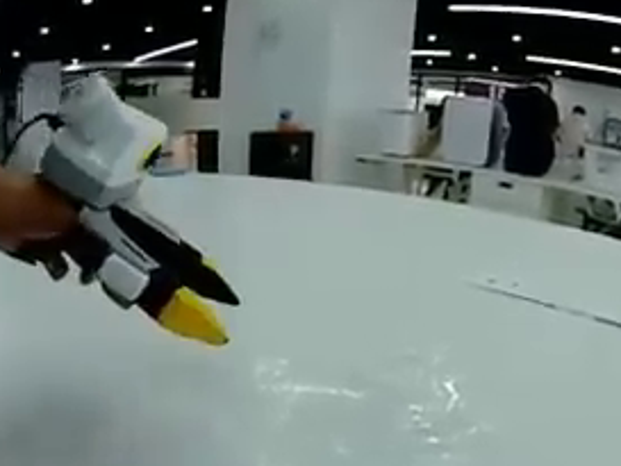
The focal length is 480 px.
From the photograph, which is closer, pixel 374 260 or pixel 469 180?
pixel 374 260

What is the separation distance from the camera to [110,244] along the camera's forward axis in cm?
31.6

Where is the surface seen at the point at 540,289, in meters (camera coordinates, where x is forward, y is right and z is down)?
(0.610, 0.318, 0.071)

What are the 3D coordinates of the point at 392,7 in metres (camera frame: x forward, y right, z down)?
(3.135, 0.495, -1.636)

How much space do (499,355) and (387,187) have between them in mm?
2766

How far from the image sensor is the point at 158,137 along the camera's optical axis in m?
0.336

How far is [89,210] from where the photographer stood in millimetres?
316

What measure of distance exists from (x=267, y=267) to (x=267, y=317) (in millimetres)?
185

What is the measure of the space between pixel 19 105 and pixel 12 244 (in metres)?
6.390

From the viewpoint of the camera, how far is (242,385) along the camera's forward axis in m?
0.375

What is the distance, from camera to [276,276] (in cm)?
65.1

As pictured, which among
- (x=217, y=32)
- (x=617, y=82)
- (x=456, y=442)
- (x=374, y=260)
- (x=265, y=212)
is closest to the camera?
(x=456, y=442)

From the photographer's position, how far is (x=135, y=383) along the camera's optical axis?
0.380 m

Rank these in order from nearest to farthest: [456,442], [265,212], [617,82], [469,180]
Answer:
[456,442] → [265,212] → [469,180] → [617,82]

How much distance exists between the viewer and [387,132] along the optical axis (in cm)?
284.1

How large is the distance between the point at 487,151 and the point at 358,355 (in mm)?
2326

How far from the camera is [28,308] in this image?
1.841 ft

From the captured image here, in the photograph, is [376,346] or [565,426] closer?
[565,426]

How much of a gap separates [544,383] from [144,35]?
6409 mm

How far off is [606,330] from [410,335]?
248 millimetres

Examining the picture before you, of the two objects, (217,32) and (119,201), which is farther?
(217,32)

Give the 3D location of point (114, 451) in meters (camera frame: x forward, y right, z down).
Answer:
(0.291, -0.143, 0.141)

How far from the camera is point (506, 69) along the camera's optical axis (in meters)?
5.689
